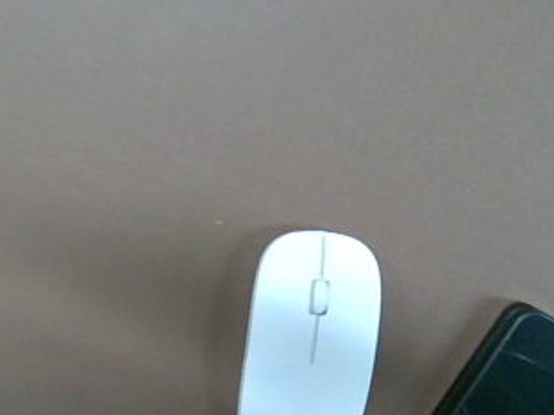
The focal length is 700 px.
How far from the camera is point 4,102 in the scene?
0.961 feet

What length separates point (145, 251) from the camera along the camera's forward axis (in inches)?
12.27

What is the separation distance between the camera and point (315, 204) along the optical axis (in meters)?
0.316

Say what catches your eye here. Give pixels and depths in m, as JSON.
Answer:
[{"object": "mouse", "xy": [310, 342], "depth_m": 0.301}, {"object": "phone", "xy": [533, 403], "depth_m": 0.330}]

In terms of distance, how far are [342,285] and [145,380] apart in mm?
105

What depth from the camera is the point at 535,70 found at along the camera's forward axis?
0.316 meters

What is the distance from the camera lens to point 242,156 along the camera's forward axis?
309 mm

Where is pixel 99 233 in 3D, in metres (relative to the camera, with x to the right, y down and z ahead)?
(-0.081, 0.012, 0.308)

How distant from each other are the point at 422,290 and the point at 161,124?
0.141 metres

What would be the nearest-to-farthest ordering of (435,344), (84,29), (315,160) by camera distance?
(84,29), (315,160), (435,344)

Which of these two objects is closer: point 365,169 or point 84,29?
point 84,29

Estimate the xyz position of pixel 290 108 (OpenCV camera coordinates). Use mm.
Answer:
(5, -42, 307)

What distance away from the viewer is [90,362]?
1.044 feet

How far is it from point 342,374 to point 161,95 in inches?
5.68

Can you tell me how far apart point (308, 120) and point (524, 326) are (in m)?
0.133

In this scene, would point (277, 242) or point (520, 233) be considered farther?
point (520, 233)

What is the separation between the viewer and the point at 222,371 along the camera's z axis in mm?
326

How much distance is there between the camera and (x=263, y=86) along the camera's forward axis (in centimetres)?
30.4
